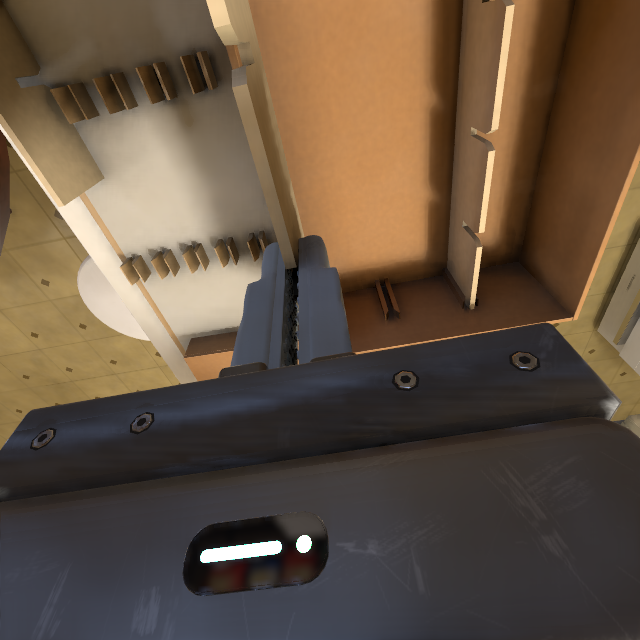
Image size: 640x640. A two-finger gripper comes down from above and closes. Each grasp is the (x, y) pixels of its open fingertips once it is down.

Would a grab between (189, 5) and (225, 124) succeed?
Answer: Yes

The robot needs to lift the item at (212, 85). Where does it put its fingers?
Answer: [[193, 10], [223, 120]]

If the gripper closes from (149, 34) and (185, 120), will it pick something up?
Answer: Yes

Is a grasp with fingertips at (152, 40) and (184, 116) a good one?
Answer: Yes

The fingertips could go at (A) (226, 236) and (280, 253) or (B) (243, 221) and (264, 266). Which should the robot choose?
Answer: B

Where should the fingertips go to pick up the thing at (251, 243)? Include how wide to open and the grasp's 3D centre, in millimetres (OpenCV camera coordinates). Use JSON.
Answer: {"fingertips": [[248, 221], [260, 266]], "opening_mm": 46, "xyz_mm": [-60, -69, 309]}

